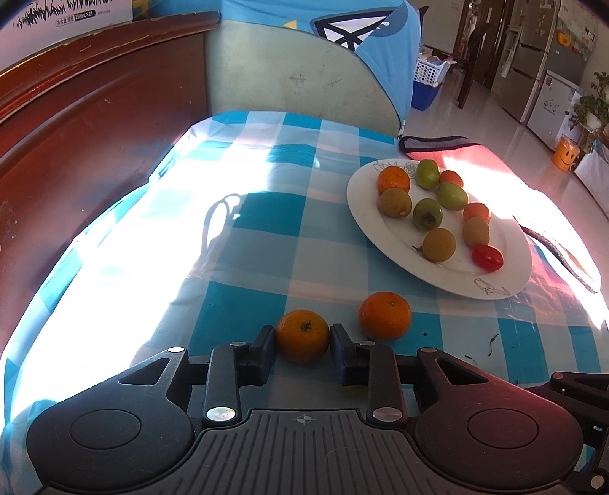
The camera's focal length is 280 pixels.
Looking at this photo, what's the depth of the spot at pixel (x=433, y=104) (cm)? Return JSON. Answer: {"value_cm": 163.3}
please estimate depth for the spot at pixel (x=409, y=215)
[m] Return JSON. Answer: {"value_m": 0.252}
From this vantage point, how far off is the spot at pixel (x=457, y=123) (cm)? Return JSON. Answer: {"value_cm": 146.7}
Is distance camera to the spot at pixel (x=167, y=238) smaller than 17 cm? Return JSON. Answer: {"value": false}
